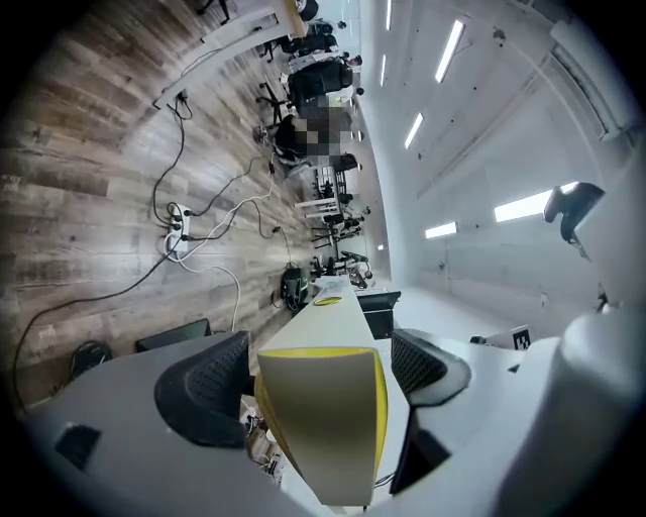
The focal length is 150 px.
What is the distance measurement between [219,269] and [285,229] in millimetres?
1203

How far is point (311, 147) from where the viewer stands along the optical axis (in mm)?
1696

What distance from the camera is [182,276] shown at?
568 millimetres

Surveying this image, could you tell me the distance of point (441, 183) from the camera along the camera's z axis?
3.050 meters

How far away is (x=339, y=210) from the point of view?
268.9 cm

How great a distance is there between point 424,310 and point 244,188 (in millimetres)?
3254

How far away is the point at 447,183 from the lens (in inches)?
111.18

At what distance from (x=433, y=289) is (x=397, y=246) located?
1.650 metres

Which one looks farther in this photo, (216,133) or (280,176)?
(280,176)

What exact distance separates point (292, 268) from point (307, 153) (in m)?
1.532

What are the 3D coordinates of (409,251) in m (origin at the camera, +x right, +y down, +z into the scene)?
(2.659, -0.139, 4.397)

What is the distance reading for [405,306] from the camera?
9.296ft

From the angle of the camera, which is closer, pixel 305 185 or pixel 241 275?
pixel 241 275

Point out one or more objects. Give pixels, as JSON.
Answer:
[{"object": "folder", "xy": [324, 425]}]

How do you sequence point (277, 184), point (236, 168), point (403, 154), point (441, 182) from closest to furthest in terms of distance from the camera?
1. point (236, 168)
2. point (277, 184)
3. point (441, 182)
4. point (403, 154)

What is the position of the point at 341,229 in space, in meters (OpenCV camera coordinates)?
(0.423, -0.642, 3.607)

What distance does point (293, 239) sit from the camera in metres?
2.207

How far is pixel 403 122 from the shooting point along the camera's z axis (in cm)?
386.3
